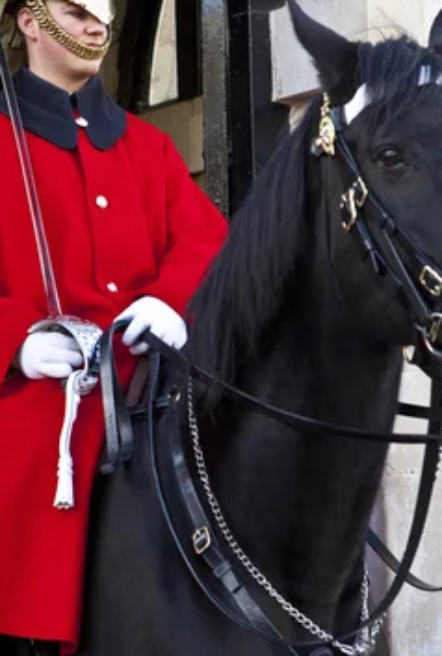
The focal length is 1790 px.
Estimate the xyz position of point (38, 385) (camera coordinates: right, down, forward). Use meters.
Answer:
(-0.37, 0.11, 3.57)

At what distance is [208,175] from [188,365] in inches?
72.6

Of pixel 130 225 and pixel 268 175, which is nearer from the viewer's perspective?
pixel 268 175

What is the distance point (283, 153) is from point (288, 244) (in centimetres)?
18

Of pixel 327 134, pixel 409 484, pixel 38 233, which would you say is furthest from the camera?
pixel 409 484

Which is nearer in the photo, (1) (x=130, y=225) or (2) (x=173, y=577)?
(2) (x=173, y=577)

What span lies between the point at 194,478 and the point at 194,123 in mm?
3059

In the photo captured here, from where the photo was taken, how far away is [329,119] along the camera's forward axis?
9.90 ft

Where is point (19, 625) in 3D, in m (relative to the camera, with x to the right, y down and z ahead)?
(-0.38, 0.56, 3.34)

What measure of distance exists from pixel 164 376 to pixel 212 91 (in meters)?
1.65

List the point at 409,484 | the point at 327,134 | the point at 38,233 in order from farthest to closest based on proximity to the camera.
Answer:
the point at 409,484, the point at 38,233, the point at 327,134

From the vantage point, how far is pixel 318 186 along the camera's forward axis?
3.06 m

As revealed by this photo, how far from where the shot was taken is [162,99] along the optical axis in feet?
22.0

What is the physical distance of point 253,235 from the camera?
10.2 ft

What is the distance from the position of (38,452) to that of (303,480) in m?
0.61

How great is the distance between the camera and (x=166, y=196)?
4.03 metres

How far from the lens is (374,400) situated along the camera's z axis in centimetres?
306

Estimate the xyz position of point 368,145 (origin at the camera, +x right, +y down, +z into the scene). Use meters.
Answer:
(0.24, -0.30, 2.92)

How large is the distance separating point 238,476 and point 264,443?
0.28 feet

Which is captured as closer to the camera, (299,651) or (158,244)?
(299,651)

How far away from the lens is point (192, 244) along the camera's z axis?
3.89 m

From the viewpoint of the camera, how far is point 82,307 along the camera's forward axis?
12.3 ft

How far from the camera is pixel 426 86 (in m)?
2.93
